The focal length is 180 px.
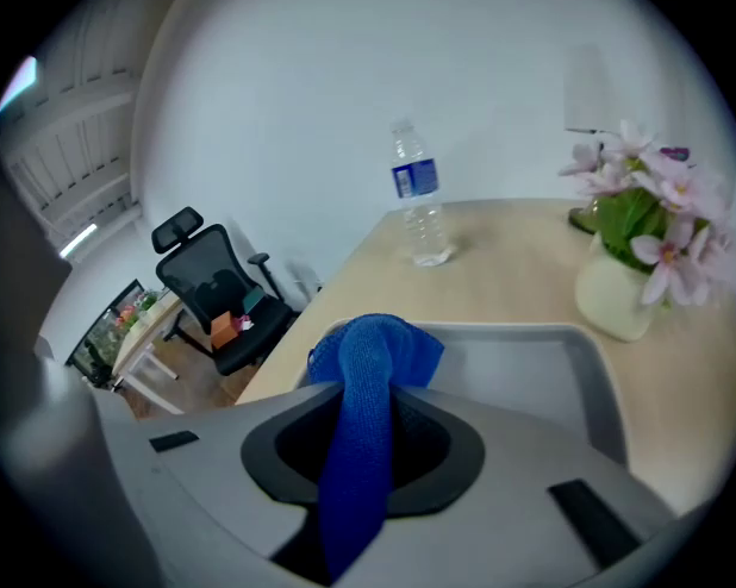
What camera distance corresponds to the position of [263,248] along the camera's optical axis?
3.665 feet

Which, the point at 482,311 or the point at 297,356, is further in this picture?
the point at 297,356

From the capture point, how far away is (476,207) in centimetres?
45.2

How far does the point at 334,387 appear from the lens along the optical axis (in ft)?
0.301

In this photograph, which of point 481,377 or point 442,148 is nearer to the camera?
point 481,377

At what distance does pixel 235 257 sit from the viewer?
1.015m

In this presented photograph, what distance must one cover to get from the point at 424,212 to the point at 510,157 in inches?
19.42

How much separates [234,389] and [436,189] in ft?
5.620

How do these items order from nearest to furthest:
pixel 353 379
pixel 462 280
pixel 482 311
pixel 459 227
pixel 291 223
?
pixel 353 379 → pixel 482 311 → pixel 462 280 → pixel 459 227 → pixel 291 223

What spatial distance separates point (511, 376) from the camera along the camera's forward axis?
111 millimetres

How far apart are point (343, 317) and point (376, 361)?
163 millimetres

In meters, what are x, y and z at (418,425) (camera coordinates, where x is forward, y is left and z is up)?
(0.066, -0.022, -0.057)

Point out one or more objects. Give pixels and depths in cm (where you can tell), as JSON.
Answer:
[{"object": "tray", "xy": [534, 363]}, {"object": "cloth", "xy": [370, 349], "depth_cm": 10.0}]

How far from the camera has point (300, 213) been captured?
2.744ft

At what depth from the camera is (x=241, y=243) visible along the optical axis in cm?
117.3

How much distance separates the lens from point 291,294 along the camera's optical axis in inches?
53.02

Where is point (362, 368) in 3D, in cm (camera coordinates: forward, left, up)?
(9.3, 0.3, -4.0)

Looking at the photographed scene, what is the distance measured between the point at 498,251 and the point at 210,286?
54.64 inches
